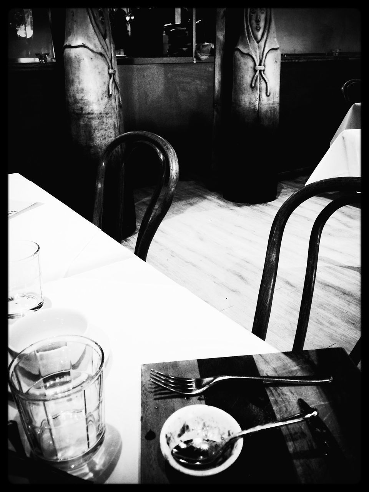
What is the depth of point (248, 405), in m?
0.479
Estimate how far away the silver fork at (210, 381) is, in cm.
52.1
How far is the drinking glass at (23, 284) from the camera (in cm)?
70.8
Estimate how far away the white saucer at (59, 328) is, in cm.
59.6
